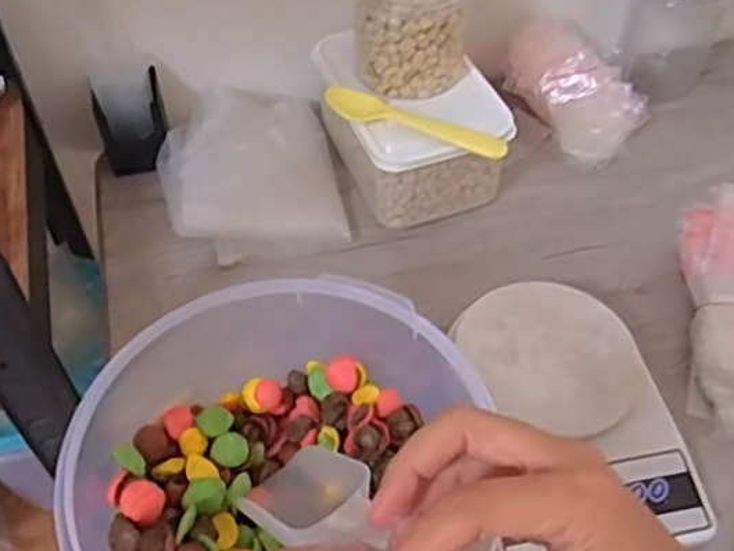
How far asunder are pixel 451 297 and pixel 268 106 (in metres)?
0.282

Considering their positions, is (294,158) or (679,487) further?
(294,158)

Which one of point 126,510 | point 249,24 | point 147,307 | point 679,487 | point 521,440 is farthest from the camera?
point 249,24

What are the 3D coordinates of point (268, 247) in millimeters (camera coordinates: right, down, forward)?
(-87, -25, 701)

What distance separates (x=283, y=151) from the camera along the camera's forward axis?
2.536ft

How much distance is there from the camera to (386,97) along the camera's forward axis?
69.6 centimetres

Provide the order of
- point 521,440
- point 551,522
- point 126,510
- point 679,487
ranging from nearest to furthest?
point 551,522 < point 521,440 < point 126,510 < point 679,487

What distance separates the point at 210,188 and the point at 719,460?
46.8 centimetres

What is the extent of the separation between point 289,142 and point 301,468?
0.404 m

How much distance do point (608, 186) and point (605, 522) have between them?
58.3 centimetres

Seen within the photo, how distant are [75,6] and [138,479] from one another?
46.3cm

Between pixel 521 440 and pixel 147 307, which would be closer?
pixel 521 440

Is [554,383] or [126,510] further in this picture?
[554,383]

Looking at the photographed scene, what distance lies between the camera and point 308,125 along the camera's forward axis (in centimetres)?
79.3

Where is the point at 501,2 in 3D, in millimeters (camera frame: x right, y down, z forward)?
(135, -274, 800)

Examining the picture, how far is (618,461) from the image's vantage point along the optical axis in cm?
55.7

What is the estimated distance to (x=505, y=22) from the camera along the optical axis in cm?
80.5

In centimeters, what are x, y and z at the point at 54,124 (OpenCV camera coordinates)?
(-30.2, -14.6, 76.8)

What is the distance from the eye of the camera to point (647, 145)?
800 mm

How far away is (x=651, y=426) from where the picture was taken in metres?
0.574

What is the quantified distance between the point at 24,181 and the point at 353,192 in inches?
11.14

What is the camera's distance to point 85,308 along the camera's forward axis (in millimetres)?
729

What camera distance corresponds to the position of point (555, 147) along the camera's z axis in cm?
78.6
